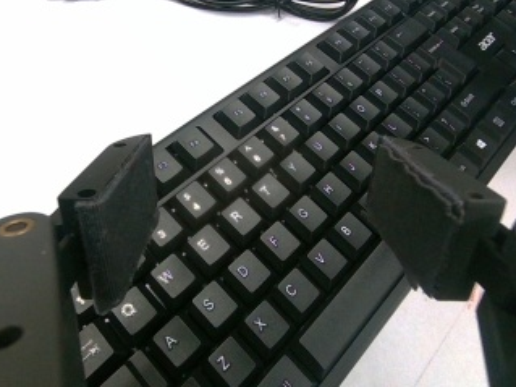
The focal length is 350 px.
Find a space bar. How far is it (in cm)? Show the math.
Location: (329, 335)
Opposite edges: (335, 298), (365, 322)
Size in pixels = sqrt((365 - 335)^2 + (322 - 298)^2) = 38 px
Actual size: about 1.5 cm
Distance from the camera = focal length * actual size / size in pixels = 350 * 1.5 / 38 = 13.8 cm
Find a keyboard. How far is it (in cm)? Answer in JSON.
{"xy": [264, 297], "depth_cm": 14.2}
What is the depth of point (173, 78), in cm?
21.1
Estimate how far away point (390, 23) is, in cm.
22.8
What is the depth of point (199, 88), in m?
0.210
